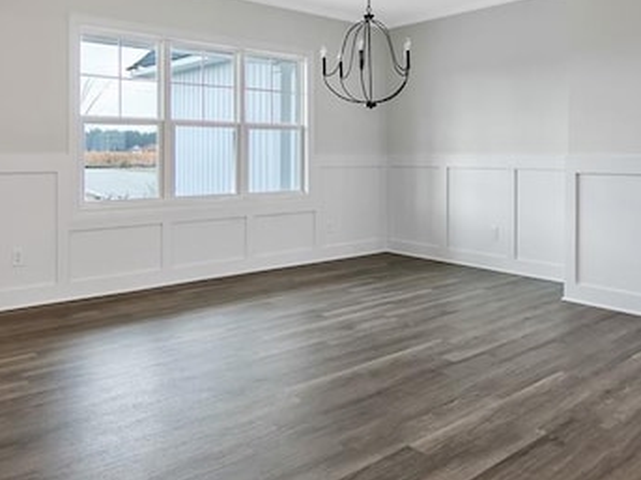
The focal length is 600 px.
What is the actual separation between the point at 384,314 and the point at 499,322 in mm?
810

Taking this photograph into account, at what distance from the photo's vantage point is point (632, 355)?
3619mm

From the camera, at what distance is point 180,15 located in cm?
527

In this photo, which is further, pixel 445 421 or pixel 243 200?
pixel 243 200

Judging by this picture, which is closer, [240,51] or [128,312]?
[128,312]

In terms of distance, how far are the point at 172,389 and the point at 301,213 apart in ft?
11.8

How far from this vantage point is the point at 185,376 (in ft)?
10.7

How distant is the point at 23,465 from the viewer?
7.64 ft

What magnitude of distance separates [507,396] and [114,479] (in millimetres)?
1809

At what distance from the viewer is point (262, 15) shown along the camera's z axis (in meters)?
5.89

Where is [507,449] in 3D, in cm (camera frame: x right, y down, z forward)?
(74, 82, 250)

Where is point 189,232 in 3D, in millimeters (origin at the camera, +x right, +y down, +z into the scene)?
(-1212, -82, 5586)

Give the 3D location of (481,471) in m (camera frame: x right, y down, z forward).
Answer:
(0.59, 0.84, 2.33)

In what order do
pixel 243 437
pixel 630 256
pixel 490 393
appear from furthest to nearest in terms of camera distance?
pixel 630 256 > pixel 490 393 > pixel 243 437

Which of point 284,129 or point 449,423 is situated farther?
point 284,129

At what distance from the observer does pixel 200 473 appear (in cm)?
230

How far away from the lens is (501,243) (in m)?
6.14

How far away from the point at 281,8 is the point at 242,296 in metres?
3.02

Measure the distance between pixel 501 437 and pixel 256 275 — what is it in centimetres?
366

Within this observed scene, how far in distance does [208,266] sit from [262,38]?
233 cm

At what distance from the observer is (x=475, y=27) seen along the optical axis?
20.1 feet

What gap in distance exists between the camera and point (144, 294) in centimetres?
513

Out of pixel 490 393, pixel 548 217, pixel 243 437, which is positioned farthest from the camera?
pixel 548 217
